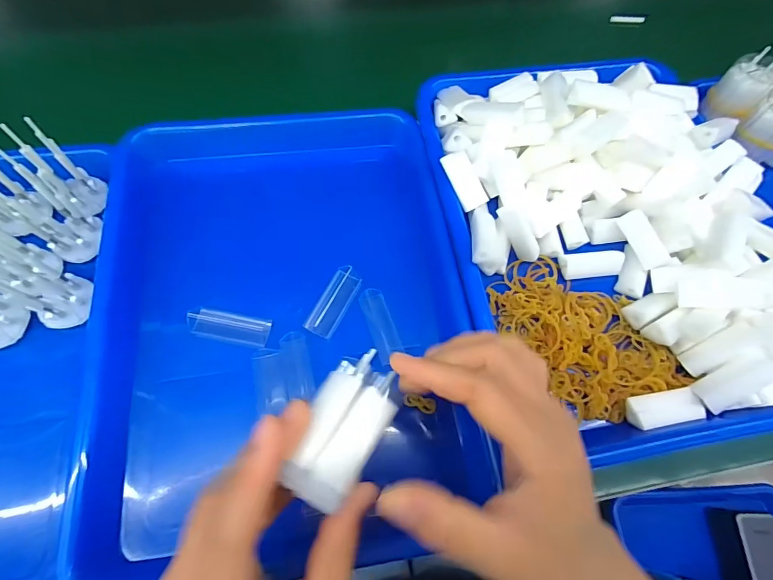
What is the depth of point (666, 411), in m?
0.254
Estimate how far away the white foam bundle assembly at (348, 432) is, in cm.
18.4
